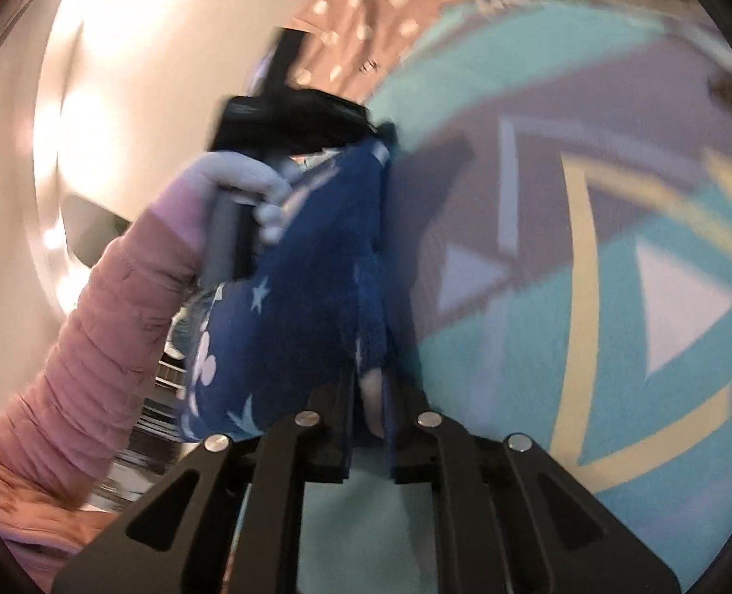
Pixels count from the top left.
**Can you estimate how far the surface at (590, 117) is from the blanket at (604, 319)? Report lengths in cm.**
12.6 cm

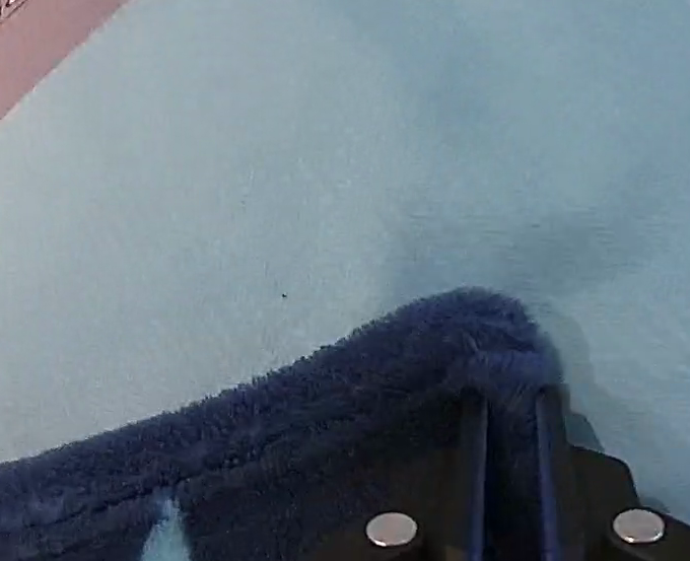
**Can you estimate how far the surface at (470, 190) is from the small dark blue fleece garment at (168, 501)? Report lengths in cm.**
9.5 cm

